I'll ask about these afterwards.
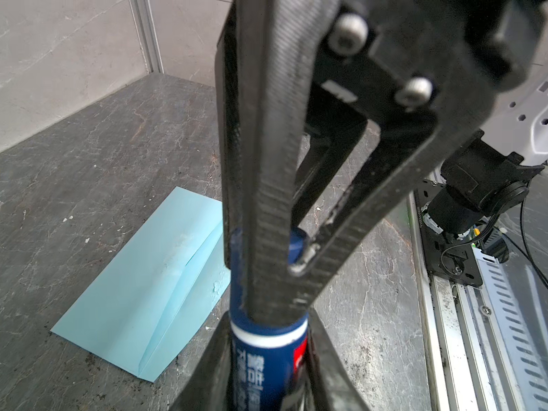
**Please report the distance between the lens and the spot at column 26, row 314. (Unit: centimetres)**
24.8 centimetres

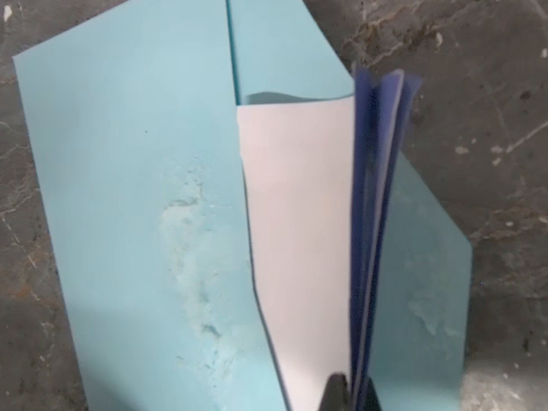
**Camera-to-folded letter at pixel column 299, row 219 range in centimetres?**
12.9 centimetres

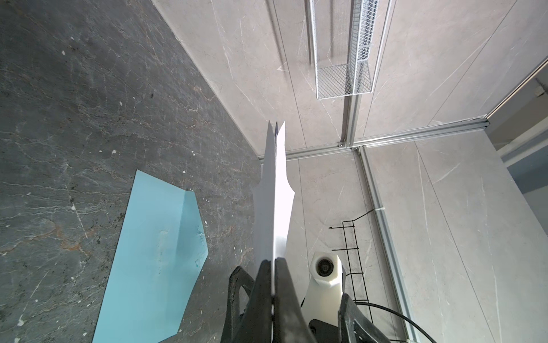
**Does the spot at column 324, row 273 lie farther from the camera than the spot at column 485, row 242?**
No

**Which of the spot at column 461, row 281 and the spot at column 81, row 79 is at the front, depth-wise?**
The spot at column 81, row 79

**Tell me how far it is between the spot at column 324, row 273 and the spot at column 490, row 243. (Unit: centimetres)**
76.6 centimetres

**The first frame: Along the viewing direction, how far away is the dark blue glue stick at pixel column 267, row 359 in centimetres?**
6.7 centimetres

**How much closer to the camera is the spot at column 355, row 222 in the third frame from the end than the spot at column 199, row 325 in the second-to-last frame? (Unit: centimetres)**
9.2 centimetres

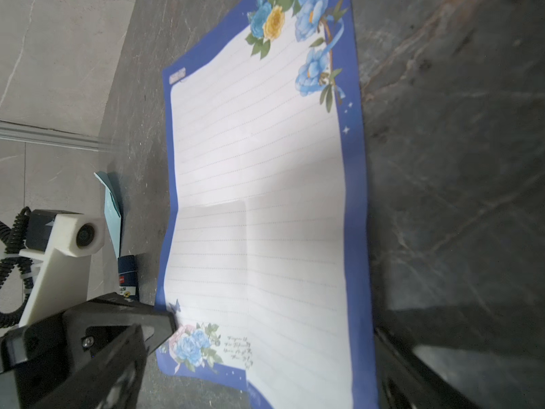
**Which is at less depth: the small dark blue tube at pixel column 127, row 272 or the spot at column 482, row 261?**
The spot at column 482, row 261

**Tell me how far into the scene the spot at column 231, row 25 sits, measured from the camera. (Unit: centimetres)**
17.1 centimetres

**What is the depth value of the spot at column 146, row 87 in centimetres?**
32.6 centimetres

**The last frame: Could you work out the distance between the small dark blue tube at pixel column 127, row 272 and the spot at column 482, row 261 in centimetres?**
41.9 centimetres

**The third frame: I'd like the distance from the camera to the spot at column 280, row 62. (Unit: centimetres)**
52.7 centimetres

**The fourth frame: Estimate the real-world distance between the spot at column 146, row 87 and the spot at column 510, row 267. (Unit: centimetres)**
40.4 centimetres

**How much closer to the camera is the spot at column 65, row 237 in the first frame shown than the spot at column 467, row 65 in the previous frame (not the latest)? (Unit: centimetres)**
25.1 centimetres

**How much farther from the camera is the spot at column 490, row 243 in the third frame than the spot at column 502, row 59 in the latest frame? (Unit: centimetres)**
55.1 centimetres

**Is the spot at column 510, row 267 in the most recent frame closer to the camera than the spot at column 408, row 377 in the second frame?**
Yes

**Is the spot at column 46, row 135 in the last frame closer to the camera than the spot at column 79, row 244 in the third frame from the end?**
No

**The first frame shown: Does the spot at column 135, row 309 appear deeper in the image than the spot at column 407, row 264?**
No

